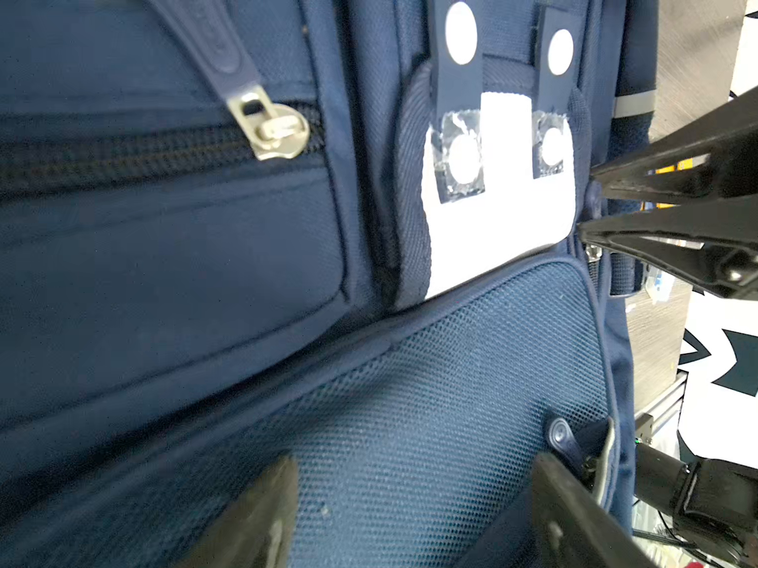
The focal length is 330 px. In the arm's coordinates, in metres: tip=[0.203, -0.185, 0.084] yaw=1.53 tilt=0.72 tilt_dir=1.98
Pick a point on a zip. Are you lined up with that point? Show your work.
Zip: pixel (143, 152)
Going straight down, the gripper lands at: (366, 443)
Error right in the picture ~ -0.049 m
Error up in the picture ~ 0.080 m
Picture right, in the arm's axes = (cos(yaw), sin(yaw)) = (cos(1.53), sin(1.53)) = (0.041, 0.999)
Picture up, in the arm's axes = (-sin(yaw), cos(yaw)) = (-0.999, 0.041)
Move = error right * picture right + error up * picture up = -0.049 * (0.041, 0.999) + 0.080 * (-0.999, 0.041) = (-0.082, -0.046) m
Goal = tip + move = (0.203, -0.185) + (-0.082, -0.046) = (0.121, -0.231) m
Distance to move = sqrt((-0.082)**2 + (-0.046)**2) = 0.094 m
Lined up (within 0.02 m)? 0.094 >= 0.02, so no
